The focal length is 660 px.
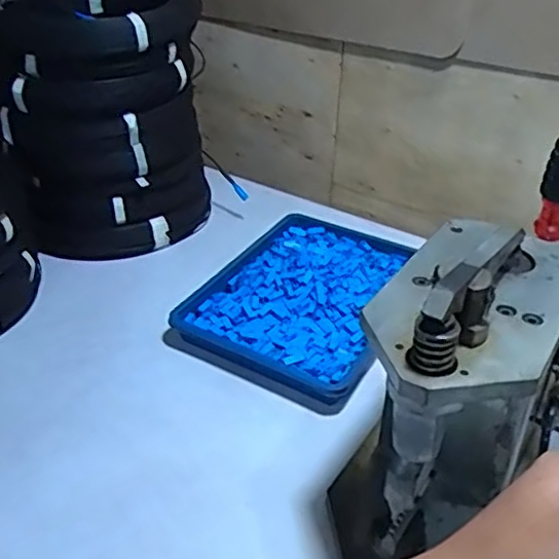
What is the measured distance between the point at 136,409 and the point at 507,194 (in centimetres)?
64.5

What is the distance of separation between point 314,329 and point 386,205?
0.431 m

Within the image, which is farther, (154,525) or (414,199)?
(414,199)

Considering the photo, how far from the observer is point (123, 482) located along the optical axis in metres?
0.650

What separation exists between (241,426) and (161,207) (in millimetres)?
373

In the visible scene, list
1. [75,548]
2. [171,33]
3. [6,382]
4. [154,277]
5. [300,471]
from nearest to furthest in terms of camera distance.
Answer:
[75,548], [300,471], [6,382], [171,33], [154,277]

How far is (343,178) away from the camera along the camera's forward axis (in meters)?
1.203

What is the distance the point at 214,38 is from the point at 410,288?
2.466 ft

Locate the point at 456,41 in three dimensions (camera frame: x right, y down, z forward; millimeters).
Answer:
(260, -349, 963)

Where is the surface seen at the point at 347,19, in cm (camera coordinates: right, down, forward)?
(11.8, -45.0, 112.7)

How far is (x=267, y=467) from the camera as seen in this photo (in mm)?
664

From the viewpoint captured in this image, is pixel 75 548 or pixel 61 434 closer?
pixel 75 548

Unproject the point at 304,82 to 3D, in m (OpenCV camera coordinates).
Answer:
(0.043, -0.334, 1.111)

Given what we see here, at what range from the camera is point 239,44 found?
1.158 meters

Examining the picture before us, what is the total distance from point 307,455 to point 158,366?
0.221 m

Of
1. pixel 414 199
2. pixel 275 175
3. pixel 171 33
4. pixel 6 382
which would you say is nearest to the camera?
pixel 6 382

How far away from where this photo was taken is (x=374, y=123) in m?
1.105

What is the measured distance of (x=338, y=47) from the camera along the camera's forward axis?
107.6 centimetres

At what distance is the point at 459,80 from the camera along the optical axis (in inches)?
39.11

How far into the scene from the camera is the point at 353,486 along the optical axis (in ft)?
2.082

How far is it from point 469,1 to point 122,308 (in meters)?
0.647

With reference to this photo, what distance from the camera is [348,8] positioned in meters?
1.102

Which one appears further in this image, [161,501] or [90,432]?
[90,432]
